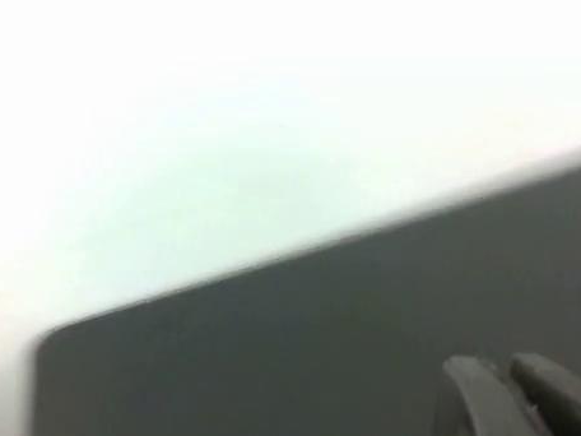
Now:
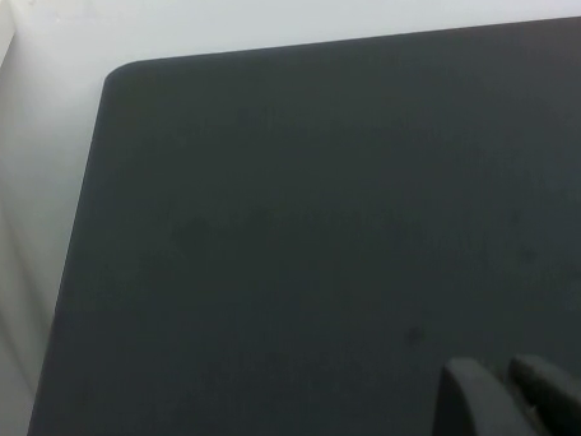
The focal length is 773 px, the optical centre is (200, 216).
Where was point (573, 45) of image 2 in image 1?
[421, 225]
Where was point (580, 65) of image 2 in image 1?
[432, 245]
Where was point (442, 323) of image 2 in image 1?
out of view
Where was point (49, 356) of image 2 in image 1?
out of view
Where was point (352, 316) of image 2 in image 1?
out of view
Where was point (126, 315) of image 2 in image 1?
out of view
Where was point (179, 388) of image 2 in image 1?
out of view
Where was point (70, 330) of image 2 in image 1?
out of view
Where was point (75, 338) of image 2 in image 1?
out of view
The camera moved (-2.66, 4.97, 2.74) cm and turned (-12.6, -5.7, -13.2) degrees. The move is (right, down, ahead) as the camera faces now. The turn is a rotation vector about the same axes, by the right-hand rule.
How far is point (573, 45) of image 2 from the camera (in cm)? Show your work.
Match in image 1: (421, 225)
Lens distortion: small
Corrected for the turn = (421, 225) rotated by (12.6, 5.7, 13.2) degrees = (522, 114)
Parallax in y = 114 − 45 = 69 px
Pixels from centre = 114 − 216 = -102 px
Depth = (focal length × move down − pixels from centre × move ahead) / parallax = (773 × 4.97 − (-102) × 2.74) / 69 = (3841.81 − (-279.48)) / 69 = 4121.29 / 69 = 59.7 cm
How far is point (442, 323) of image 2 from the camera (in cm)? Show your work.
Match in image 1: out of view, so can't triangulate
Estimated depth ≈ 40.5 cm
